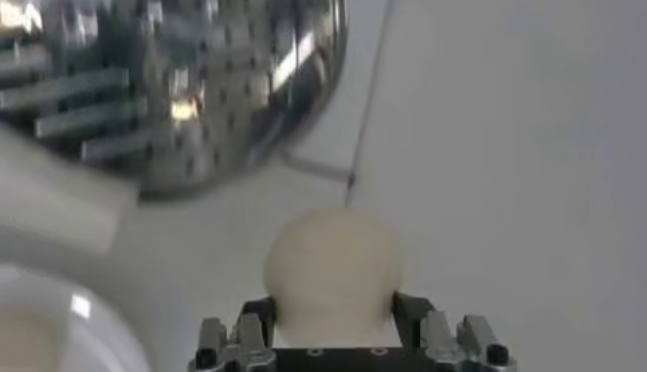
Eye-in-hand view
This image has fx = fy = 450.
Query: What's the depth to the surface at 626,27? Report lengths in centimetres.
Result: 85 cm or so.
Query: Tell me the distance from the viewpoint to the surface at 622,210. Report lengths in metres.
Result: Estimated at 0.84 m.
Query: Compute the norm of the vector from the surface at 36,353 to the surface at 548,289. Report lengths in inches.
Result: ~29 in
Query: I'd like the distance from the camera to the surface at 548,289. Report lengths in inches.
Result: It's about 30 in away.
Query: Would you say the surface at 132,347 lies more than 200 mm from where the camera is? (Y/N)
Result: Y
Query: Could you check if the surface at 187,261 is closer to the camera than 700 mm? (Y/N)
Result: Y
